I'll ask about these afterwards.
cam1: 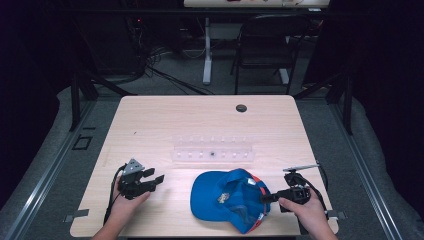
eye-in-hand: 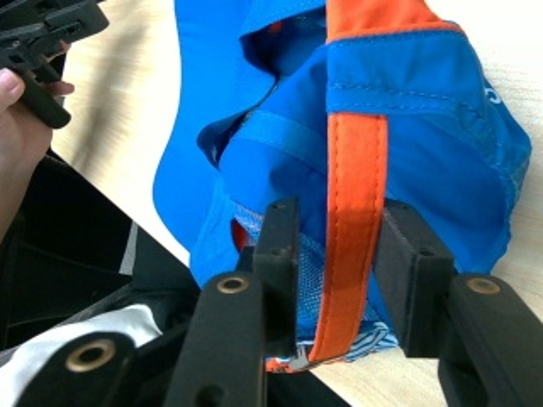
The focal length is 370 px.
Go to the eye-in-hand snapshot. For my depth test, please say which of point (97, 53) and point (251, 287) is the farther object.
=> Point (97, 53) is the farther one.
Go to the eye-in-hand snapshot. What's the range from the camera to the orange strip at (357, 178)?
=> About 8.7 cm from the camera.
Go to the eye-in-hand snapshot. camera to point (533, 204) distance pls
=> It's about 12.0 cm away.
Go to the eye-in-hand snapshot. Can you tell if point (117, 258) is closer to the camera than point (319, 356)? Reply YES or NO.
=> NO
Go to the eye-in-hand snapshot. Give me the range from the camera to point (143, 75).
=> Close to 35.7 cm.
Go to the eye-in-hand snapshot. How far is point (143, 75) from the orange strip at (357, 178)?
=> They're about 32.4 cm apart.
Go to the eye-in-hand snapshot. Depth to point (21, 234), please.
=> About 49.1 cm from the camera.
